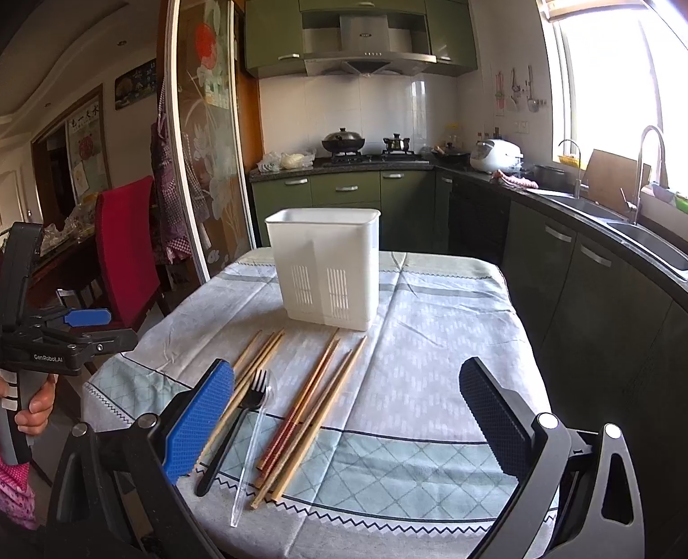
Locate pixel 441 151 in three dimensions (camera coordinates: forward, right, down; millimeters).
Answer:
(1737, 692, -912)

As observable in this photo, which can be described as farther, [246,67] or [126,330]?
[246,67]

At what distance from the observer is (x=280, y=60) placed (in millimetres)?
1442

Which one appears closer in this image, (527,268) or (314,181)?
(527,268)

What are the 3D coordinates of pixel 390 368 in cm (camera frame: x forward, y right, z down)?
(31.3, 5.5, 10.5)

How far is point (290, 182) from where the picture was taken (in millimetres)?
1732

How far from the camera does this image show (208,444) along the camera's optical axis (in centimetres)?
22.3

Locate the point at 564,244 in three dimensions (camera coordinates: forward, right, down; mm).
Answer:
(685, 715, -120)

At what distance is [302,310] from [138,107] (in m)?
2.889

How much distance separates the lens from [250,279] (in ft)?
1.795

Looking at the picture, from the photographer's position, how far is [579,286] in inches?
24.58

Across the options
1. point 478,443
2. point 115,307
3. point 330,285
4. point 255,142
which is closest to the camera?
point 478,443

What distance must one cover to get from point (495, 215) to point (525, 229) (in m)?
0.225

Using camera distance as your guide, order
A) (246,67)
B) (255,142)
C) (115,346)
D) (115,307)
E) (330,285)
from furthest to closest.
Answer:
(255,142) → (246,67) → (115,307) → (330,285) → (115,346)

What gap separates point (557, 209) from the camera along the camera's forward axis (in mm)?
696

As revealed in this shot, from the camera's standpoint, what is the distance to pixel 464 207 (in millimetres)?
1406

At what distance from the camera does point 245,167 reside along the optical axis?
166.7 centimetres

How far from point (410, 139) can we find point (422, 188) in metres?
0.477

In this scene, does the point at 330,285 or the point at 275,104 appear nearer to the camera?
the point at 330,285

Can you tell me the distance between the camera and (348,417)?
25.9 centimetres

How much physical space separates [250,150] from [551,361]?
2159mm

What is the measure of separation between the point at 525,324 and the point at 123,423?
4.077ft

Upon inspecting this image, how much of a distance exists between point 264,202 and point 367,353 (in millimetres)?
1666
